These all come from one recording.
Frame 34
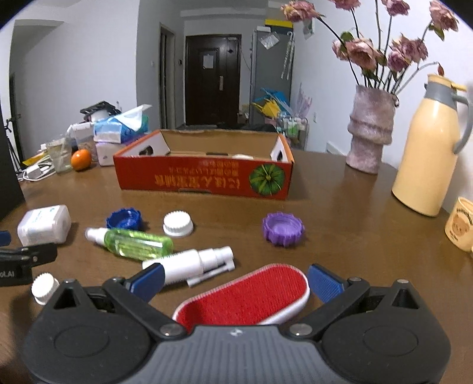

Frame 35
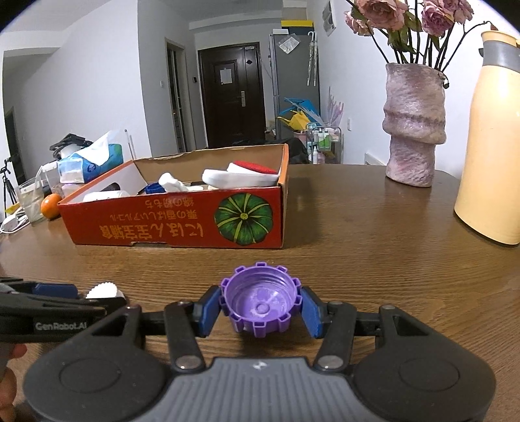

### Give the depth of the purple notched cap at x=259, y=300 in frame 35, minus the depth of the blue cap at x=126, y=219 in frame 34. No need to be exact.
-150 mm

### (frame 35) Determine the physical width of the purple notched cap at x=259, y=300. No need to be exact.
approx. 44 mm

